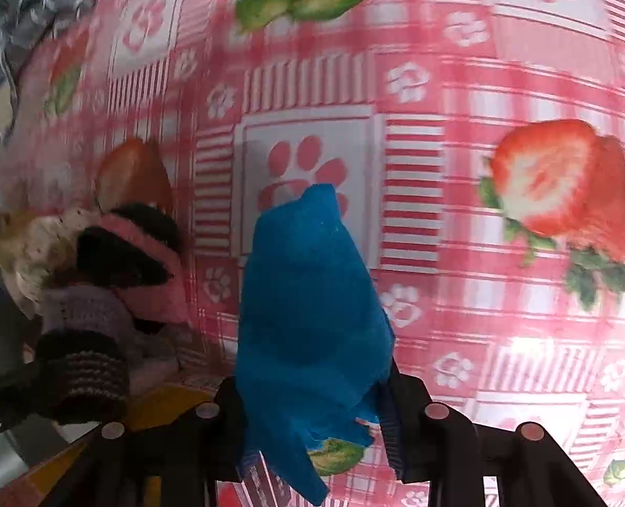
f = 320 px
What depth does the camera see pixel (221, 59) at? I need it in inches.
5.8 in.
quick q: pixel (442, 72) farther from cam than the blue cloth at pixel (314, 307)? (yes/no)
Yes.
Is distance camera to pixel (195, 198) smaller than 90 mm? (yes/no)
No.
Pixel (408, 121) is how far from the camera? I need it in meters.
0.117 m.
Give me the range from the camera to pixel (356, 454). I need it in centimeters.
15.3 cm.
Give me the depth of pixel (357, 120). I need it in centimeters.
12.5 cm.
